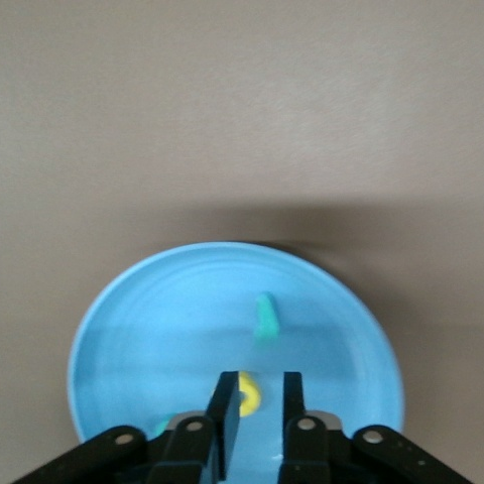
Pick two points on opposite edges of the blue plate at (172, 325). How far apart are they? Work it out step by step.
Real size ≈ 19.4 cm
Edges: (85, 317), (403, 409)
Apparent size = √((403 − 85)² + (409 − 317)²) = 331 px
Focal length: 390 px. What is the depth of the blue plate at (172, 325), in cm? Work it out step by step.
Distance = focal length × real size / apparent size = 390 × 19.4 / 331 = 22.9 cm
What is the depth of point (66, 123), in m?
0.23
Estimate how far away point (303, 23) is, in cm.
21.1
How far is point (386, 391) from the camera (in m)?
0.23
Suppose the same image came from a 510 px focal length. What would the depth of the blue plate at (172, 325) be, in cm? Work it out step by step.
Distance = focal length × real size / apparent size = 510 × 19.4 / 331 = 29.9 cm
